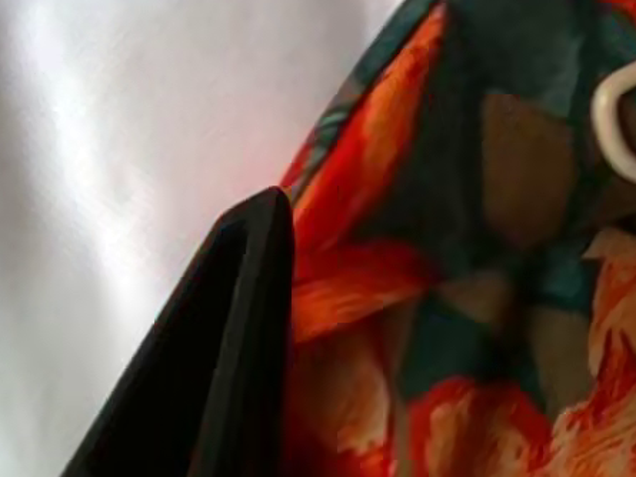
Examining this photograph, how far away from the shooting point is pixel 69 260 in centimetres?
16.8

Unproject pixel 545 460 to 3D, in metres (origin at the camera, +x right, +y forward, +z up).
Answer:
(0.050, 0.195, -0.049)

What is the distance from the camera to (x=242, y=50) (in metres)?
0.169

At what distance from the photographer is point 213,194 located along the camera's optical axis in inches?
6.77

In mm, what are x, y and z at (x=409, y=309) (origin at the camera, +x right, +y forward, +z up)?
(18, 175, -14)

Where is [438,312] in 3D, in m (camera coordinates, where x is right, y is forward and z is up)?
(0.024, 0.176, -0.014)

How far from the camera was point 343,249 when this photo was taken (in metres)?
0.150

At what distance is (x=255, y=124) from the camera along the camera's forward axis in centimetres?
17.2

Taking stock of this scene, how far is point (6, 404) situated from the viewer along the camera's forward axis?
169mm

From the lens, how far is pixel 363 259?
0.497 feet

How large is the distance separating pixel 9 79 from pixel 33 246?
0.028 metres

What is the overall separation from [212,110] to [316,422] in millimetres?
60

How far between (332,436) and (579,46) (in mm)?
84

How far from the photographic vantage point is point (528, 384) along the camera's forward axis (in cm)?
19.1

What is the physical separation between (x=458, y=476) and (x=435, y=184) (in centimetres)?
6.5

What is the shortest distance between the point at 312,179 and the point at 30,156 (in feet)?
0.164

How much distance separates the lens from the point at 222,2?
0.167m
